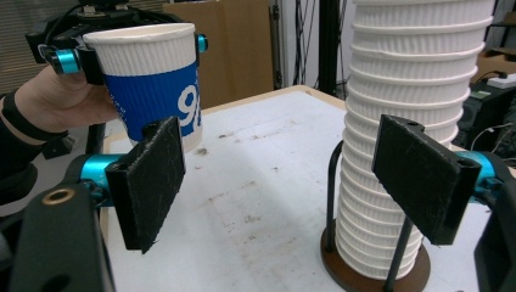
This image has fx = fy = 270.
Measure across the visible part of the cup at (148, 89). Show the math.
Real size ≈ 6.0 cm
Edge pixels: (109, 92), (198, 86)
Size in the image = √((198 - 109)² + (92 - 86)²) = 89 px
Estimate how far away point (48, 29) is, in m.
0.194
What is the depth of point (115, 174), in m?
0.065
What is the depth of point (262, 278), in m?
0.273
